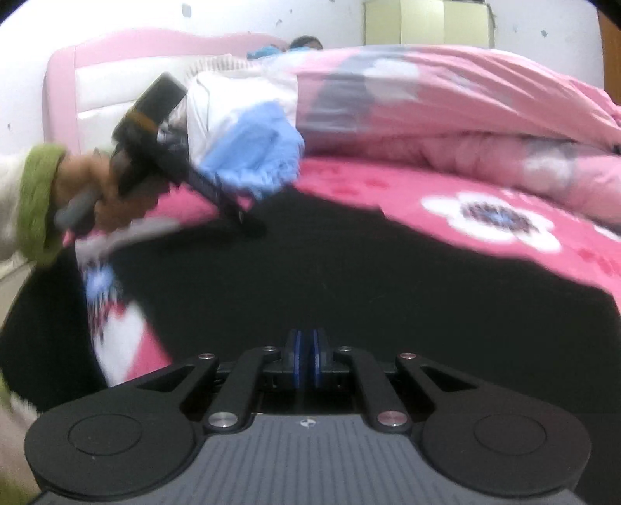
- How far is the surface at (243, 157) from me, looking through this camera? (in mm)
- 483 mm.
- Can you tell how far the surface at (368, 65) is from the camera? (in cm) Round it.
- 53 cm.
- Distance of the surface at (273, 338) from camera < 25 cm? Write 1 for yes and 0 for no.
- 1
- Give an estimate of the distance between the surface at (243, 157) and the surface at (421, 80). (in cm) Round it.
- 40 cm.
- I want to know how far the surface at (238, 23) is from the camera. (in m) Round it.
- 1.10 m.
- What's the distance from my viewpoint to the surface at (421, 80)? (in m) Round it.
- 0.48 m.
